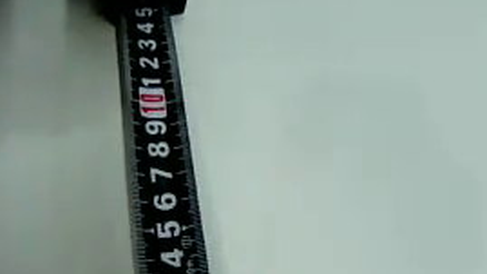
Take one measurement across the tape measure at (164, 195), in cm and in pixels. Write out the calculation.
Physical size ≈ 2.2 cm
Edge pixels: (131, 199), (196, 192)
Size in the image = √((196 - 131)² + (199 - 192)²) = 65 px
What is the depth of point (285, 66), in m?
0.16
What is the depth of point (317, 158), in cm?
14.7
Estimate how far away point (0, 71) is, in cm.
16.5
